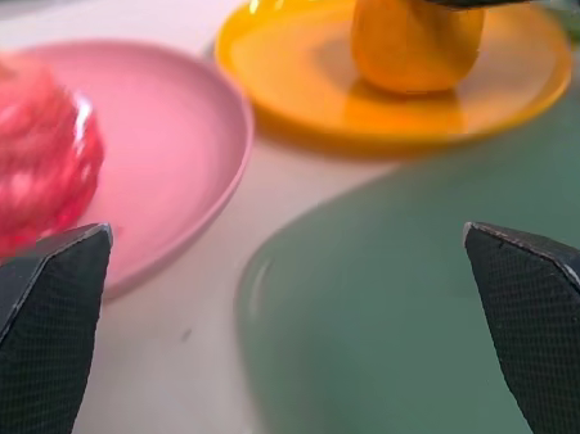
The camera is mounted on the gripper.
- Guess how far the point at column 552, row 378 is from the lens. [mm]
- Approximately 79 millimetres.
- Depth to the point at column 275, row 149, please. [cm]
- The point at column 275, row 149 sits about 25.1 centimetres away.
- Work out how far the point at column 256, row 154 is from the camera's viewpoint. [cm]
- Depth: 24.9 centimetres.
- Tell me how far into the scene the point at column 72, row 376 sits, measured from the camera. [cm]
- The point at column 72, row 376 sits about 7.7 centimetres away.
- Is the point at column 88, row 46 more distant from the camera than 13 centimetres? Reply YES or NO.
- YES
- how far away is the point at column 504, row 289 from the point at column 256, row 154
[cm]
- Estimated: 17.2 centimetres.
